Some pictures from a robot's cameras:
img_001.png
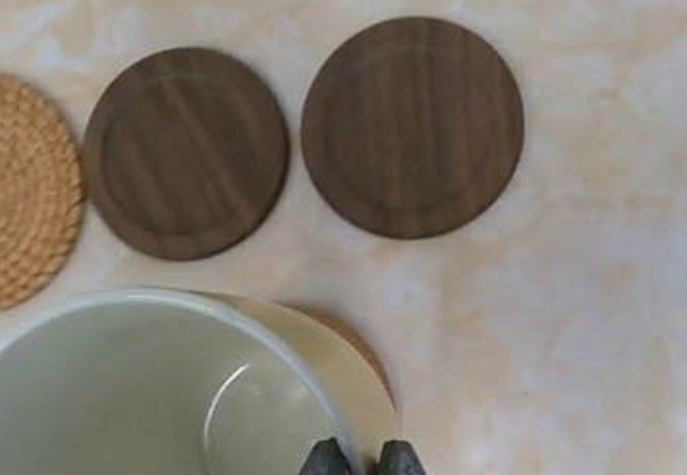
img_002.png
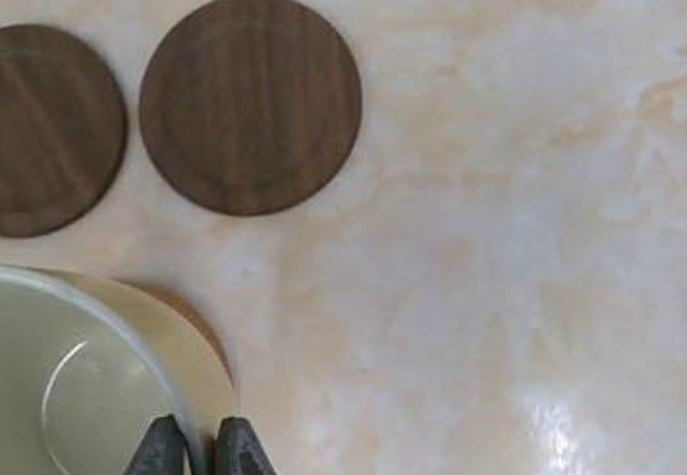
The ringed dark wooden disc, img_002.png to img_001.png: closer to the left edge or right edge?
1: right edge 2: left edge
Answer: 1
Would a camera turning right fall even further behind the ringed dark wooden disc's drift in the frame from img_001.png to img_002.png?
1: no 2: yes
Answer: 2
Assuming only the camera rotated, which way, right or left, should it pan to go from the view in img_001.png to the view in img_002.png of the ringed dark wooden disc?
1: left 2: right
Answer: 2
